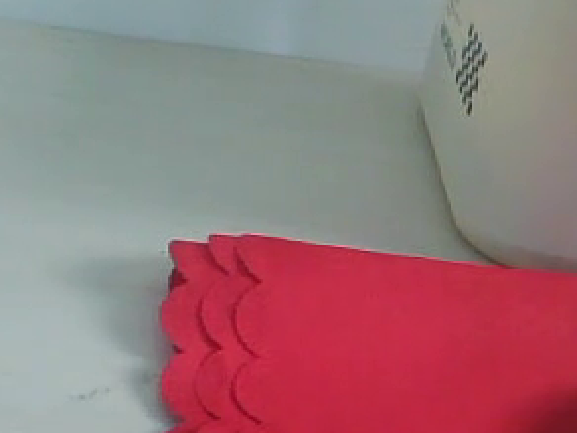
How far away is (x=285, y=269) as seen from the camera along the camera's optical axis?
43.4 cm

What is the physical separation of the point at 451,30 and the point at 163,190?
179 millimetres

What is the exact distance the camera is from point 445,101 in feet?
1.757

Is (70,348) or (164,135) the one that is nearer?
(70,348)

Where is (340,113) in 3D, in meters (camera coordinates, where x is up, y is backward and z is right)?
(0.063, -0.608, 0.032)

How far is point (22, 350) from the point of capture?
0.372 m

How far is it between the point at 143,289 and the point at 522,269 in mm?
172

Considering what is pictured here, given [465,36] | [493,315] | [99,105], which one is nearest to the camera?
[493,315]

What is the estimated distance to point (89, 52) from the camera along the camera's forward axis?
62.2 centimetres

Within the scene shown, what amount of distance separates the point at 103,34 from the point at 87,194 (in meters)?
0.205

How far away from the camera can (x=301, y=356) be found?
38.4cm

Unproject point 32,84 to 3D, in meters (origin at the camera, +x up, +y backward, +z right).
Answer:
(0.079, -0.570, -0.152)

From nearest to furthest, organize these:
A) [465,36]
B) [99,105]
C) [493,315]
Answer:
[493,315]
[465,36]
[99,105]

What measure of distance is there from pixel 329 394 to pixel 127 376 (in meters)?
0.078

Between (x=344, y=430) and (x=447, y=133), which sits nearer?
(x=344, y=430)

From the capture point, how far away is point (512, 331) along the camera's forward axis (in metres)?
0.419

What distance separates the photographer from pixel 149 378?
0.373 meters

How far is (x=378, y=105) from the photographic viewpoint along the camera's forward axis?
2.053 feet

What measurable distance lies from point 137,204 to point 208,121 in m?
0.106

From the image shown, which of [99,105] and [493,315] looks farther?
[99,105]

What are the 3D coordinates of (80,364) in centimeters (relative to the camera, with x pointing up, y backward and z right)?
(-5.8, -37.1, -8.1)

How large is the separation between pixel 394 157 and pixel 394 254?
10.2 centimetres

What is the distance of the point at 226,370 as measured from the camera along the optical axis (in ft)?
1.219
